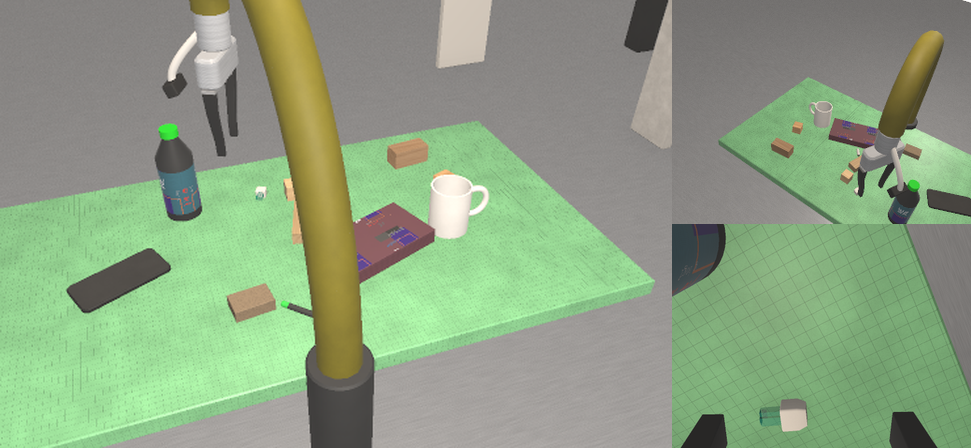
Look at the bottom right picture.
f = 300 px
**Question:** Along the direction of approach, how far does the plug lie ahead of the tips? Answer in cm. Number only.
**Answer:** 7.9

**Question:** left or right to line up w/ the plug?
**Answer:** left

